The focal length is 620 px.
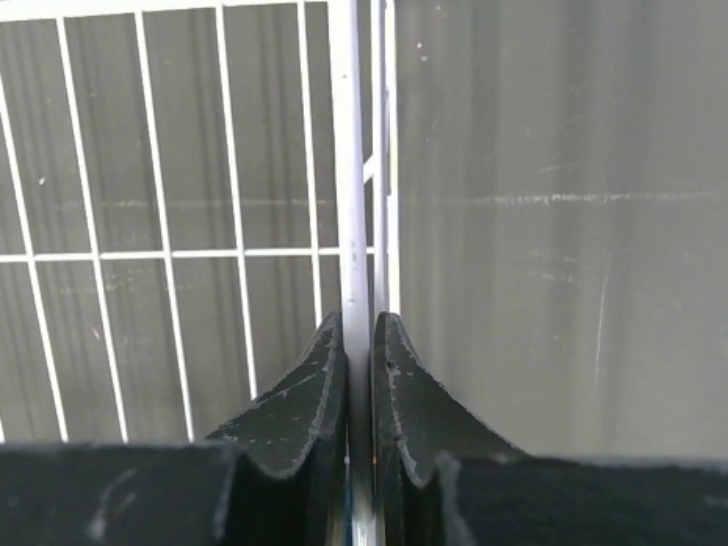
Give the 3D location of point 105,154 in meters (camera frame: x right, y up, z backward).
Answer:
(-0.108, 0.050, -0.257)

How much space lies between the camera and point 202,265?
0.881 feet

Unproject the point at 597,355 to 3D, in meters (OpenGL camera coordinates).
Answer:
(0.101, -0.036, -0.264)

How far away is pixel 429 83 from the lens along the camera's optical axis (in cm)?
23.5

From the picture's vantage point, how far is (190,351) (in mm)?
282

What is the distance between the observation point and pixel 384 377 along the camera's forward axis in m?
0.102

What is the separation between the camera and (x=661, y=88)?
22.7 cm

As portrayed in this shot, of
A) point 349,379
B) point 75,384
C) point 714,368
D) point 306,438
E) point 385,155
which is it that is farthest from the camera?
point 75,384

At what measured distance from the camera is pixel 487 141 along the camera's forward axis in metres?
0.240

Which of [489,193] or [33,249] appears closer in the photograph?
[489,193]

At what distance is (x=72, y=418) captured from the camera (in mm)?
300

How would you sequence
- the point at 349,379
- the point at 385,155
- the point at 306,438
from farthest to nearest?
the point at 385,155 > the point at 349,379 > the point at 306,438

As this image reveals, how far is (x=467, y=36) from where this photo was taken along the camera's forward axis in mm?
228

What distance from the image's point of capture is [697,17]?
0.218 metres

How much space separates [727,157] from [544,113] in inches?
2.90

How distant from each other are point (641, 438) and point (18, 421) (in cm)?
29.5

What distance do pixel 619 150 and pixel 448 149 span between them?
67 mm

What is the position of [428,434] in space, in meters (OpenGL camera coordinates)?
(0.008, -0.021, -0.080)

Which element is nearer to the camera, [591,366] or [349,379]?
[349,379]

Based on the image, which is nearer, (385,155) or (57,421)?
(385,155)

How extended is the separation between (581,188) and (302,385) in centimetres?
18.0

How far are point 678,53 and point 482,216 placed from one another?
95 millimetres

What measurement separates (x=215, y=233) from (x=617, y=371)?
0.184m
